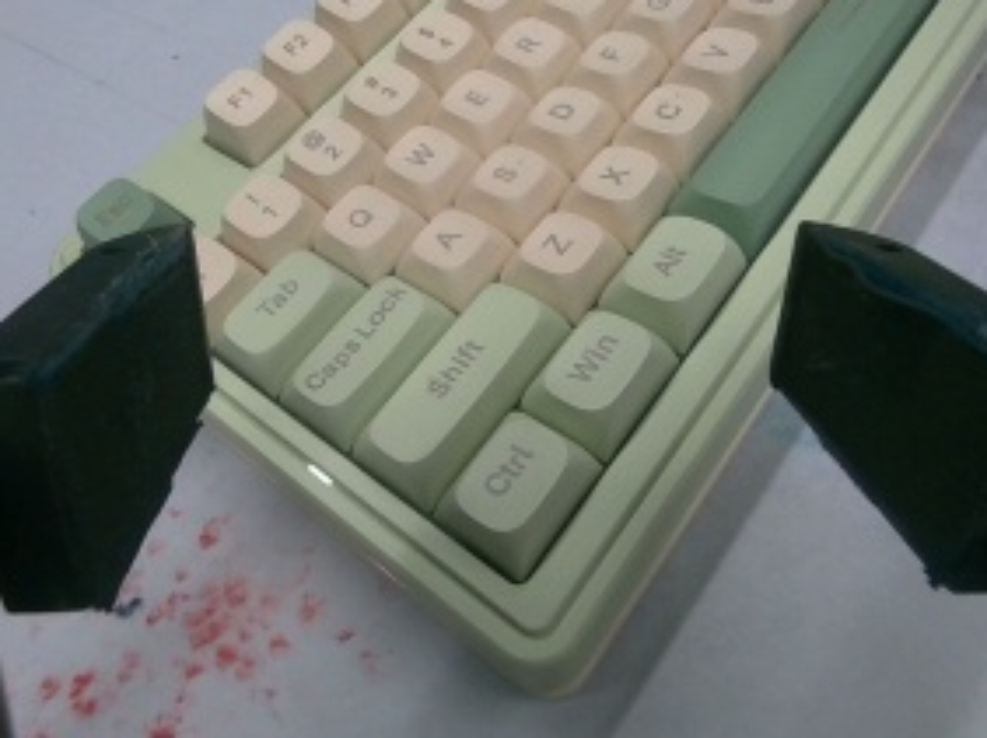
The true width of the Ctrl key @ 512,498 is 0.017 metres.
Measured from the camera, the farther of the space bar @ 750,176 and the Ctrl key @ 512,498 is the space bar.
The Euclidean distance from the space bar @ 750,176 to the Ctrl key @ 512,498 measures 0.073 metres.
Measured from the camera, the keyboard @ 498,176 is 0.150 metres away.
